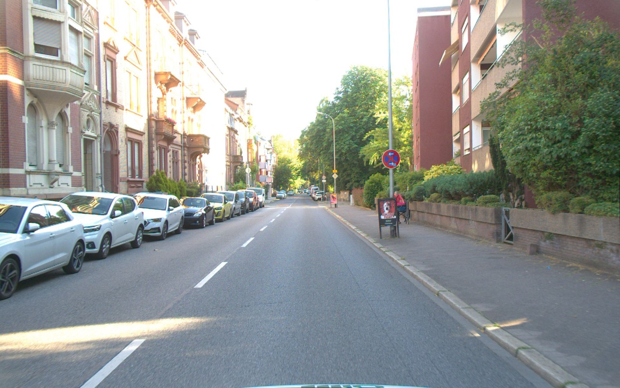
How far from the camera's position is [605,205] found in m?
8.80

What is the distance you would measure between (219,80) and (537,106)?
56.1 m

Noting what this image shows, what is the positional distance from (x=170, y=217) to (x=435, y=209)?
990 cm

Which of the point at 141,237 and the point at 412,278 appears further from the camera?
the point at 141,237

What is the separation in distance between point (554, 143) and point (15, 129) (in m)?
16.6

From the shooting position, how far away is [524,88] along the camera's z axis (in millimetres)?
12565

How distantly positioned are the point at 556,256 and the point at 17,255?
9.87 meters

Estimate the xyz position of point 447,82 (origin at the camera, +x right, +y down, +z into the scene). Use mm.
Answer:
(9982, -7823, 39462)

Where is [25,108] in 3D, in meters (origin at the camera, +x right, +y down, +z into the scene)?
(-10.13, -2.74, 18.23)

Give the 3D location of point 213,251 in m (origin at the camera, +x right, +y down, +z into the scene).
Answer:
(-2.63, 1.51, 13.55)

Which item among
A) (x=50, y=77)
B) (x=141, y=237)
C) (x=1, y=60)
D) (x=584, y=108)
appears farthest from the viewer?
(x=50, y=77)

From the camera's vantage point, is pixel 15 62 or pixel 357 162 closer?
pixel 15 62

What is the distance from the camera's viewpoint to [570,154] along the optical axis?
9639mm

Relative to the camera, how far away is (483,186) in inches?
629

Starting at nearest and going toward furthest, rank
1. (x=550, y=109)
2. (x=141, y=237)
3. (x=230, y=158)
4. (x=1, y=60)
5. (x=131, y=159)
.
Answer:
1. (x=550, y=109)
2. (x=141, y=237)
3. (x=1, y=60)
4. (x=131, y=159)
5. (x=230, y=158)

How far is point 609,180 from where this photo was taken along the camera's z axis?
9.41 m

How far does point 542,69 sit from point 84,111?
1986 centimetres

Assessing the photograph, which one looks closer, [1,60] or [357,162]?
[1,60]

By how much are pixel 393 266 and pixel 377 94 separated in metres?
66.7

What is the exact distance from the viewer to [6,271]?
25.9ft

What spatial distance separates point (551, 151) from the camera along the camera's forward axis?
1007 cm

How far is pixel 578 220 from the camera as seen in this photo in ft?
31.5

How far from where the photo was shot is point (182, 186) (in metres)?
36.2
